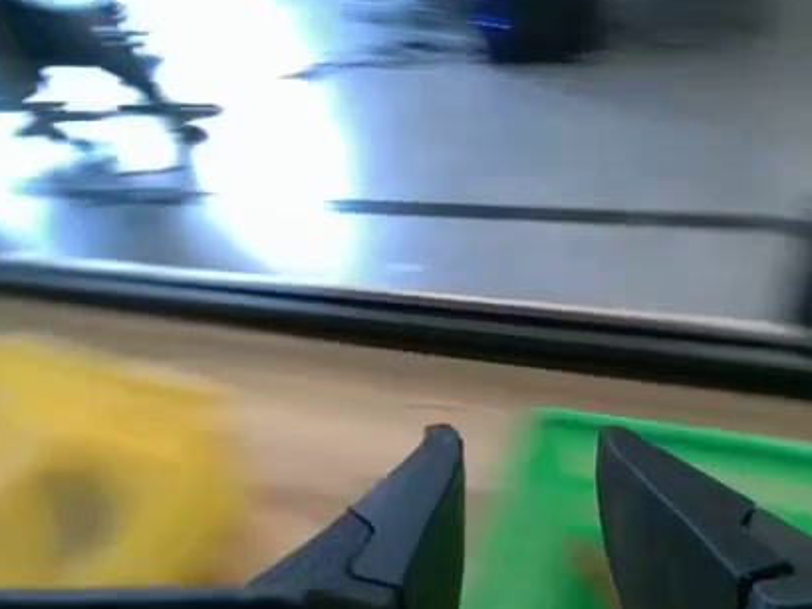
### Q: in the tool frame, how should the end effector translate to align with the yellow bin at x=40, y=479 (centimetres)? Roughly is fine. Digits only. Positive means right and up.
[-22, -11]

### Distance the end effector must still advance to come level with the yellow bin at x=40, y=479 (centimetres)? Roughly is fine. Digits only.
16

